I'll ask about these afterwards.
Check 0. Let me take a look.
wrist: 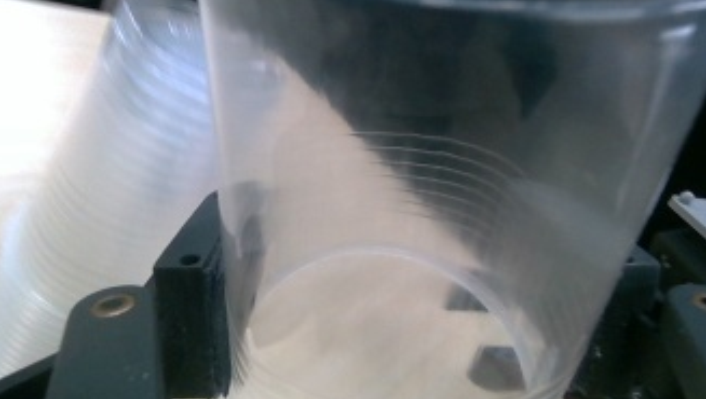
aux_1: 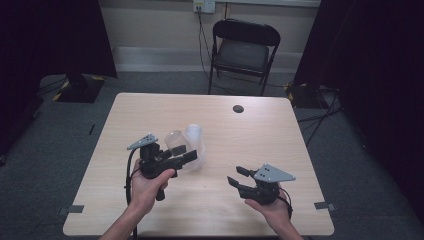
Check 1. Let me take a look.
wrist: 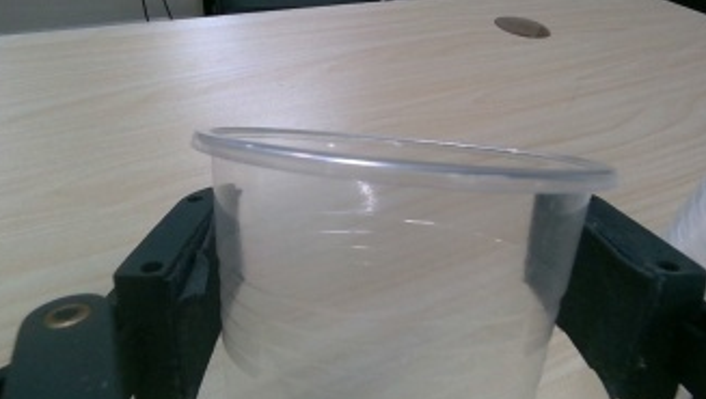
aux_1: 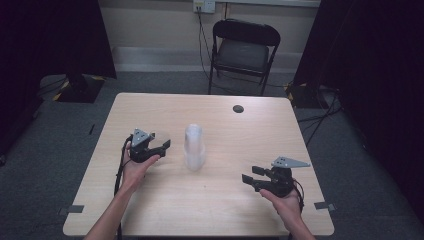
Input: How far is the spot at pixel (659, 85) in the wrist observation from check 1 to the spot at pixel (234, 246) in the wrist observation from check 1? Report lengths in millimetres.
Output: ~381 mm
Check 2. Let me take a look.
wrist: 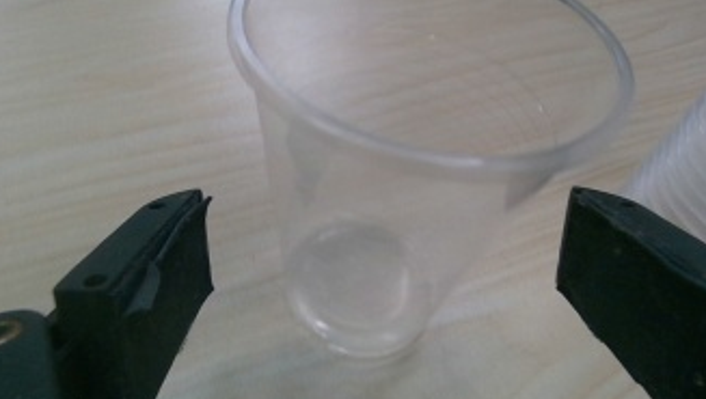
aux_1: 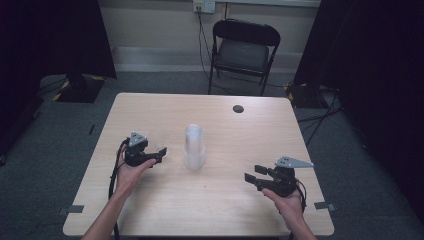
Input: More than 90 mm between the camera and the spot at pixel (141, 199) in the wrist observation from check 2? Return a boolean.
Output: True
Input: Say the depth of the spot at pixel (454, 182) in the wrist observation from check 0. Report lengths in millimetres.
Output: ~58 mm
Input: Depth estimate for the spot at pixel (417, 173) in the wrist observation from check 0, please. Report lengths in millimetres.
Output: ~59 mm
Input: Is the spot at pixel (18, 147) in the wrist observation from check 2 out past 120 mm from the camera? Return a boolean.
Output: True
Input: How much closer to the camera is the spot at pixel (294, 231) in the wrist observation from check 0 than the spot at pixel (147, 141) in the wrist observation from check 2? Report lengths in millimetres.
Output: 115 mm
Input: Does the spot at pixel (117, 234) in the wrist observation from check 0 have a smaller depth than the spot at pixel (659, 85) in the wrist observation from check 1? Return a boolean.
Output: True
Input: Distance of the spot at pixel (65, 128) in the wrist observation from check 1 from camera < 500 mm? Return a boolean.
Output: True
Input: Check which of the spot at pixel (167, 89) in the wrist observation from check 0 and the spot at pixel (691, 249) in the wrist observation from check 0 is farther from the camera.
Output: The spot at pixel (691, 249) in the wrist observation from check 0
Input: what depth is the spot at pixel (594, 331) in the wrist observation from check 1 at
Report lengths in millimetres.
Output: ~77 mm
